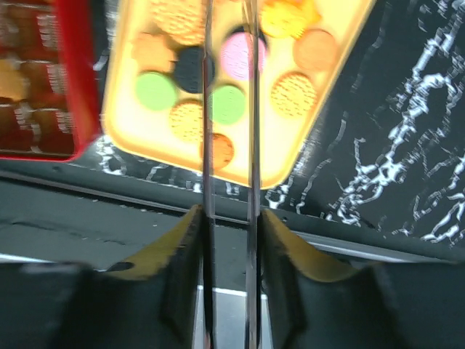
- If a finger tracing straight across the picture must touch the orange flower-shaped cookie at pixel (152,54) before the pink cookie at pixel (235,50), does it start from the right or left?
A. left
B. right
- A
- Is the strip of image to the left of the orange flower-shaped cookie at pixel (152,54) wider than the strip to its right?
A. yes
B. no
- B
